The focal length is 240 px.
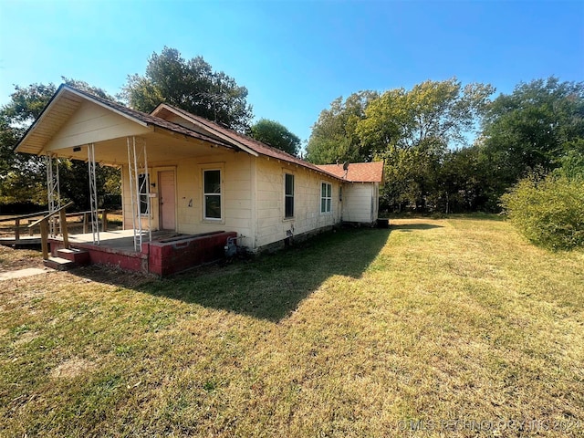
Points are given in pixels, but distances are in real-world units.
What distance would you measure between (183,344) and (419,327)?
283cm

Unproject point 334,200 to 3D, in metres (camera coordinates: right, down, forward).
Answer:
(2.28, -1.01, 13.09)

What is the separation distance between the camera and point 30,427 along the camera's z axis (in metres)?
1.71

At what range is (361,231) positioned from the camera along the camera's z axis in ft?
41.3

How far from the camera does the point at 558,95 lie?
2311cm

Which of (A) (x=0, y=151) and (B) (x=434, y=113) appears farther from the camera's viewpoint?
(B) (x=434, y=113)

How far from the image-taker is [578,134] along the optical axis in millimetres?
20594

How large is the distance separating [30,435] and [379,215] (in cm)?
2222

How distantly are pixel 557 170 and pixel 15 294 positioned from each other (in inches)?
914

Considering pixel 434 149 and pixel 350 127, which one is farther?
pixel 350 127

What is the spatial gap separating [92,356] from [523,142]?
30.5 metres

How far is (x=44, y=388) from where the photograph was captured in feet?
6.81

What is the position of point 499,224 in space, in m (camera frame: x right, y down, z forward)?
(11.87, 0.29, 13.93)

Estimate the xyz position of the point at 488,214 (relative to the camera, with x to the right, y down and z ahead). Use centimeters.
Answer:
(1550, -32, 1920)

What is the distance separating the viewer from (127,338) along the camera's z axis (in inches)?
110

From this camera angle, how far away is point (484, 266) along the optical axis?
562 centimetres

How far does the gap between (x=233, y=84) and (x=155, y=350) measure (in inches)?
1032

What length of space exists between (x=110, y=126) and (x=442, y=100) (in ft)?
95.0

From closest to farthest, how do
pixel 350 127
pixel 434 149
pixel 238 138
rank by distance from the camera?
pixel 238 138 < pixel 434 149 < pixel 350 127

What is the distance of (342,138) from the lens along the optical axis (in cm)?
2855

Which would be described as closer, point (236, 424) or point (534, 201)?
point (236, 424)

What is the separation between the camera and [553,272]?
516 cm

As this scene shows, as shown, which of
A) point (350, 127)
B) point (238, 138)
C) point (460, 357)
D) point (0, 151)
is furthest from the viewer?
point (350, 127)
